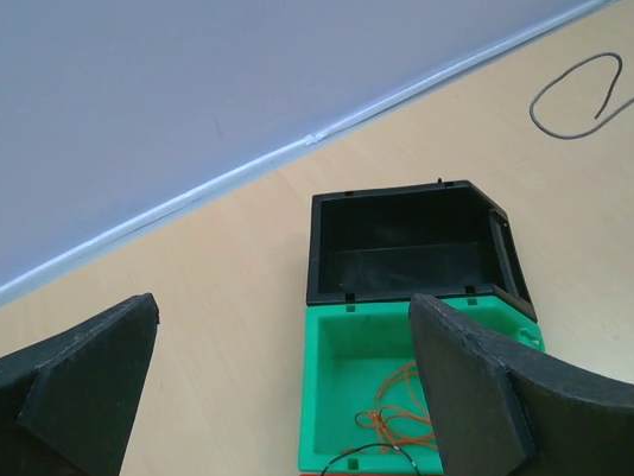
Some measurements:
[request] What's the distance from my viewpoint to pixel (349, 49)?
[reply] It's roughly 56.5 centimeters from the lens.
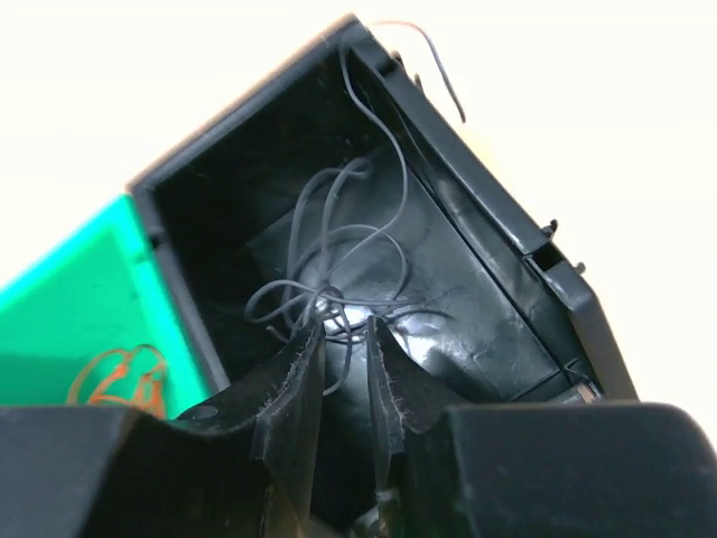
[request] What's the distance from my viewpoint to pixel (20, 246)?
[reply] It's roughly 32.2 centimeters from the lens.
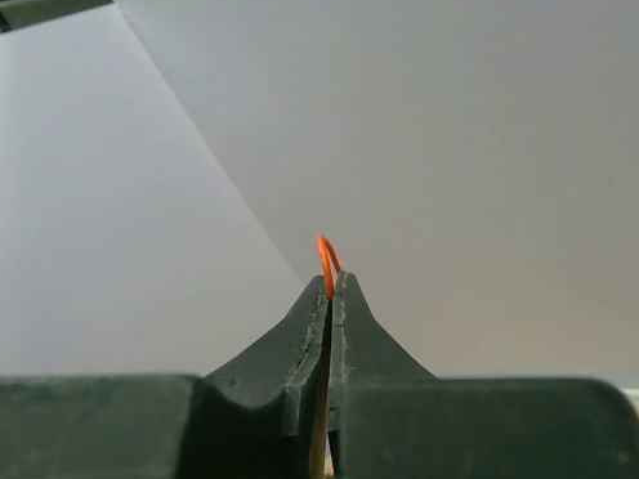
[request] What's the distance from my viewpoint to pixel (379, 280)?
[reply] It's roughly 90.5 centimeters from the lens.
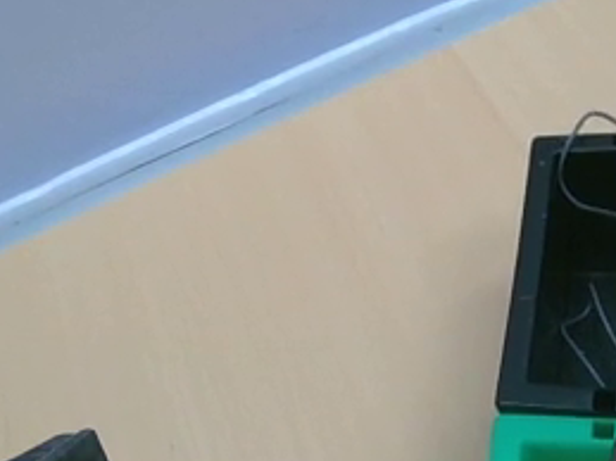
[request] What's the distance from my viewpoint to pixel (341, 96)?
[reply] It's roughly 51.8 centimeters from the lens.
